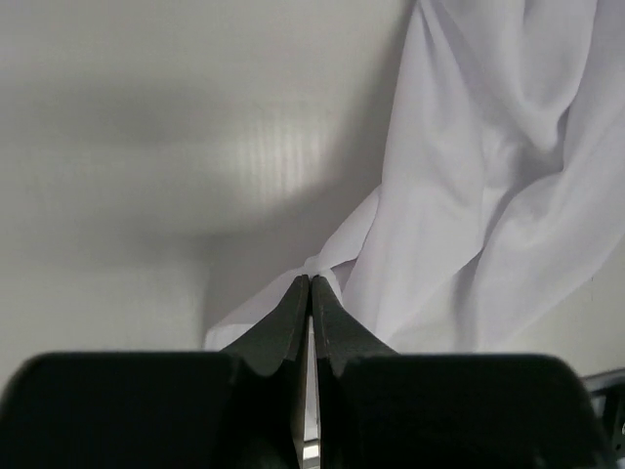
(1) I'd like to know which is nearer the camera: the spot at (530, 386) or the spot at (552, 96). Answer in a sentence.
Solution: Of the spot at (530, 386) and the spot at (552, 96), the camera is closer to the spot at (530, 386).
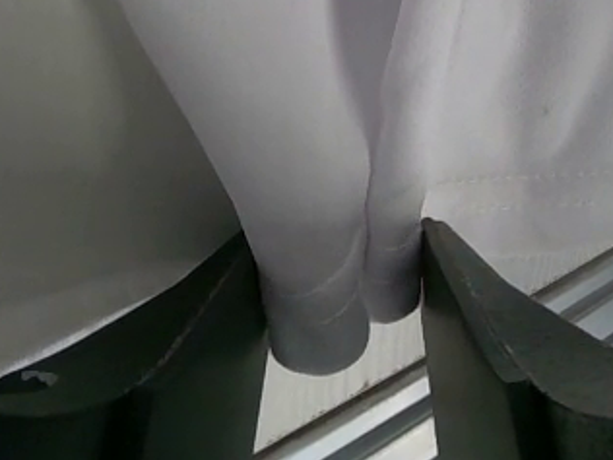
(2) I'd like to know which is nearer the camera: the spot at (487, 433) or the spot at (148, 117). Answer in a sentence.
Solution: Of the spot at (487, 433) and the spot at (148, 117), the camera is closer to the spot at (487, 433).
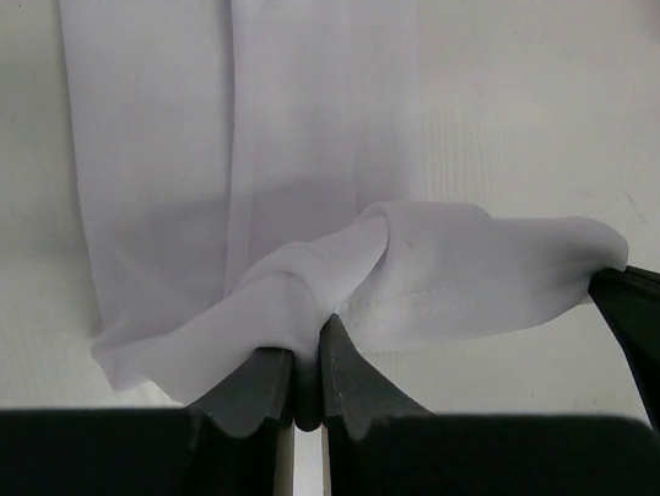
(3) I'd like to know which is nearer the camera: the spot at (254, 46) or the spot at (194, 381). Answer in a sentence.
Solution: Of the spot at (254, 46) and the spot at (194, 381), the camera is closer to the spot at (194, 381).
